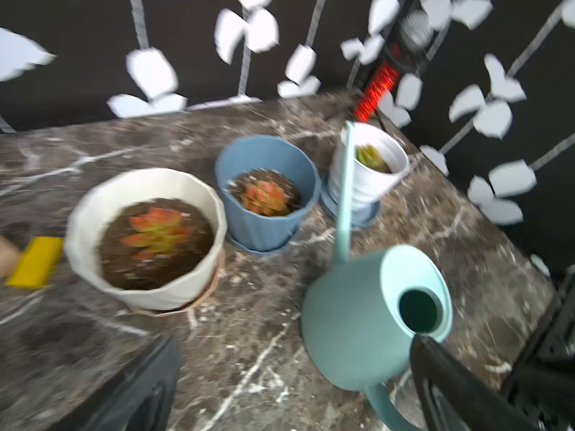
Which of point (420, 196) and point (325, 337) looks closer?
point (325, 337)

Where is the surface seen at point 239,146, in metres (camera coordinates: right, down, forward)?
(-0.068, -0.093, 0.346)

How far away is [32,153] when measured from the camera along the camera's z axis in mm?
393

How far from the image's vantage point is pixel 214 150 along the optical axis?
1.608ft

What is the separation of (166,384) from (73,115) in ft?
1.84

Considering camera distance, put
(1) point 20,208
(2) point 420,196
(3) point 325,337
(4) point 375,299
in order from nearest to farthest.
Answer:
1. (4) point 375,299
2. (3) point 325,337
3. (1) point 20,208
4. (2) point 420,196

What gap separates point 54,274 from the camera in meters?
0.32

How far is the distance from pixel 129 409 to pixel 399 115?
35.70 inches

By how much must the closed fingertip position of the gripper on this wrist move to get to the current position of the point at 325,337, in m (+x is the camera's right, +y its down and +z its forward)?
(0.043, 0.090, 0.200)

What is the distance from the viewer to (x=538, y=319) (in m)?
0.46

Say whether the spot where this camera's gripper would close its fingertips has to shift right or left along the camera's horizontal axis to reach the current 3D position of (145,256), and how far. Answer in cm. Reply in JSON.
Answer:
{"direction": "left", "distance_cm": 15.2}

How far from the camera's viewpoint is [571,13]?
0.44m

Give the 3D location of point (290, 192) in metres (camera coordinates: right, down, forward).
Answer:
(0.005, -0.035, 0.382)

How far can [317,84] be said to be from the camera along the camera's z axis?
723 mm

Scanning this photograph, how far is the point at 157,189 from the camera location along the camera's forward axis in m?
0.30

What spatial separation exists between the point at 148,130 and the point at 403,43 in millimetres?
513

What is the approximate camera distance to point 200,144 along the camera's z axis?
0.49m

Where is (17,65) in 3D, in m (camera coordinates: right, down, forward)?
(-0.405, -0.212, 0.369)

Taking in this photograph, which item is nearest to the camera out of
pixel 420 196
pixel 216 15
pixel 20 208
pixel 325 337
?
pixel 325 337

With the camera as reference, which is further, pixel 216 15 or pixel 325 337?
pixel 216 15

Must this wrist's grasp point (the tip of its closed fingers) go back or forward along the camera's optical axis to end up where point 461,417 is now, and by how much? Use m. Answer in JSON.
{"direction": "back", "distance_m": 0.027}

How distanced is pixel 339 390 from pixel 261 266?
191 millimetres

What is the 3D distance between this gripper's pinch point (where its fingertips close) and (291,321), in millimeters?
275

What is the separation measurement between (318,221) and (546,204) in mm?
568

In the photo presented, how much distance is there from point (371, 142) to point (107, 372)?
508mm

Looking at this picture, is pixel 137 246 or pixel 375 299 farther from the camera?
pixel 137 246

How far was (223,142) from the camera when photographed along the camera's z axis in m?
0.51
